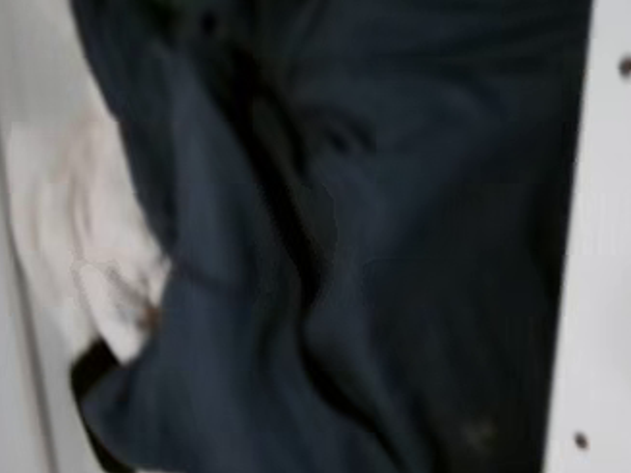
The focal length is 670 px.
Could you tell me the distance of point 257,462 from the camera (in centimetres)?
51.7

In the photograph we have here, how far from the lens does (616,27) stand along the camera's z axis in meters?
0.25

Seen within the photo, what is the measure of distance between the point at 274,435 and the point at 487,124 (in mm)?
279

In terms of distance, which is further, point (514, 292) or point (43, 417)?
point (43, 417)

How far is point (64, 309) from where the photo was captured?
43.46 inches

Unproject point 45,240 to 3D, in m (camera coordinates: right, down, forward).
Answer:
(-0.409, 0.008, 1.070)

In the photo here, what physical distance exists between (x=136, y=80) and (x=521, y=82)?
1.899ft

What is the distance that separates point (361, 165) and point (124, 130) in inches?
22.88

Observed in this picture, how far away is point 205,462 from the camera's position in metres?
0.62

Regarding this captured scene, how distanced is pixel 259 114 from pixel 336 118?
0.15 metres

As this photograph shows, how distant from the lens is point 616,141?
0.838ft

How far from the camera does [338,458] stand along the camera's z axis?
1.530 ft

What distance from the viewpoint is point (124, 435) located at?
2.542 ft

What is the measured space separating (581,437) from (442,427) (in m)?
0.15

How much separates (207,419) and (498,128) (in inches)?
13.83

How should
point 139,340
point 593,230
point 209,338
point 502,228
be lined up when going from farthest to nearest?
point 139,340, point 209,338, point 502,228, point 593,230

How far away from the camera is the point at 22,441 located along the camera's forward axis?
3.763ft

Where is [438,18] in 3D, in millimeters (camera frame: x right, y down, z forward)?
(69, -120, 379)

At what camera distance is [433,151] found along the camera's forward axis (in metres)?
0.39

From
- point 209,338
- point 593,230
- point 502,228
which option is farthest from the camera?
point 209,338

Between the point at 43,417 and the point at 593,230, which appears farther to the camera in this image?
the point at 43,417

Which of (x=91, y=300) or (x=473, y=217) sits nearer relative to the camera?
(x=473, y=217)

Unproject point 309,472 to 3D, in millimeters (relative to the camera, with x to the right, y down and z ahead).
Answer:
(-5, 174, 485)
